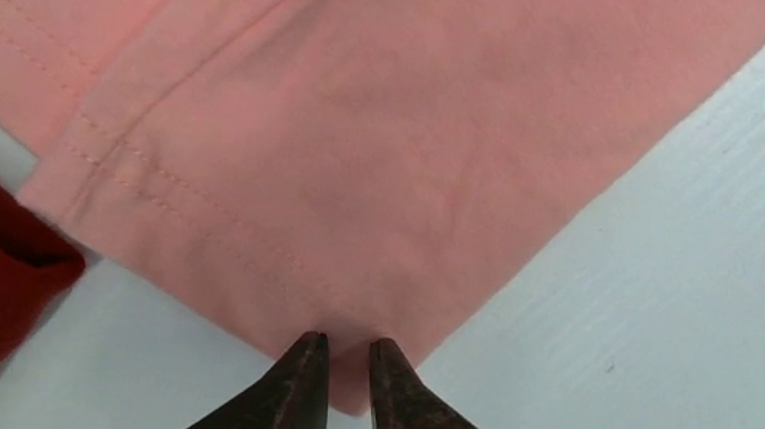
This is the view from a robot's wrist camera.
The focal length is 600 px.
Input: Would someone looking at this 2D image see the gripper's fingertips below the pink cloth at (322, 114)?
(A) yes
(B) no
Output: A
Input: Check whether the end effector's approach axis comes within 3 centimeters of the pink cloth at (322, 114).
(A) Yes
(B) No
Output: B
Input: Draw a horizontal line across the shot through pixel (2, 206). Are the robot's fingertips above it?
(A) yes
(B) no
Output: B
